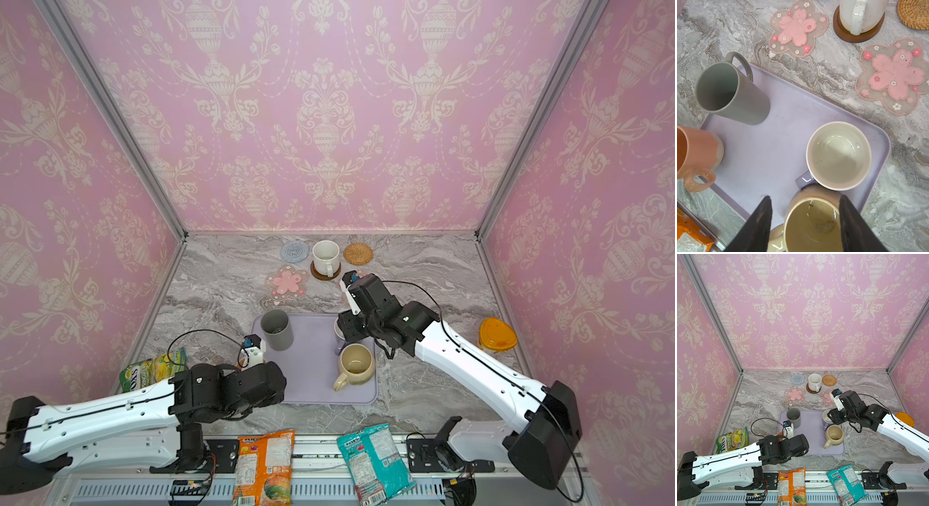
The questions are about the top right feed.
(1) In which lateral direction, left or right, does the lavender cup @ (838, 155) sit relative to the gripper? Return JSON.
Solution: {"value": "right"}
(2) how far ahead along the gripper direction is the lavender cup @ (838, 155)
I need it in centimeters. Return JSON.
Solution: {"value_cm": 15.1}
